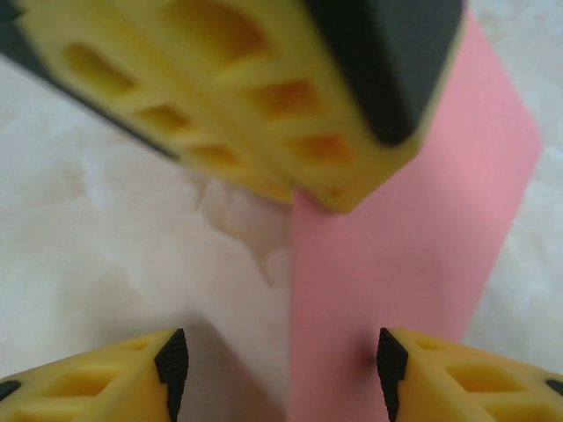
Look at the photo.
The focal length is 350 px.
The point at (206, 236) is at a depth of 4.4 inches.
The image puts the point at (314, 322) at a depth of 4.2 inches.
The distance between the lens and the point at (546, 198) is 6.5 inches.
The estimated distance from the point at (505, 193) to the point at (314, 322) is 4.4 inches.
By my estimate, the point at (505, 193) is 6.2 inches from the camera.
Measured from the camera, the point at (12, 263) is 3.7 inches away.
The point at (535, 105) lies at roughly 7.3 inches from the camera.
